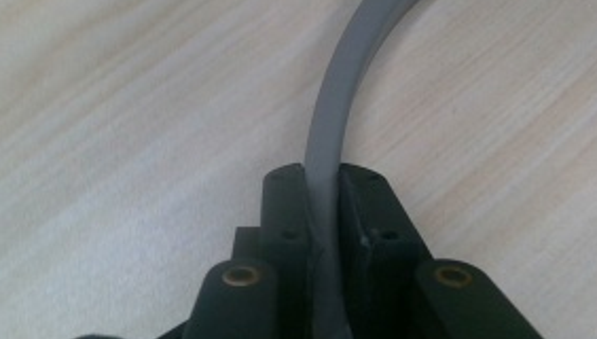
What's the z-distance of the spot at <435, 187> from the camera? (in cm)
11.9 cm
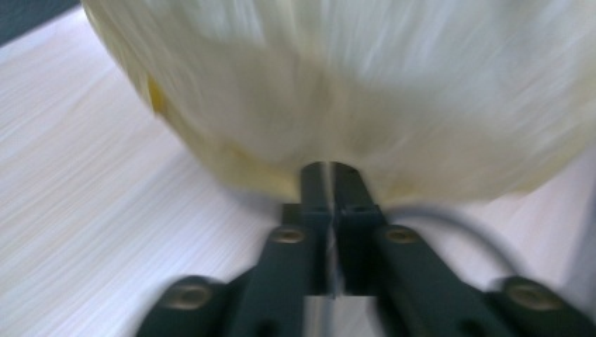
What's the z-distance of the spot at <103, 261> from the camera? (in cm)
25.3 cm
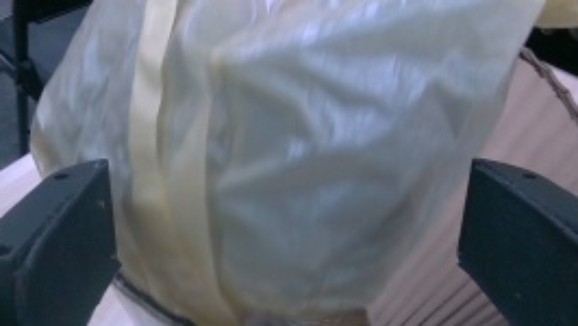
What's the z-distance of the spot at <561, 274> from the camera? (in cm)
7.7 cm
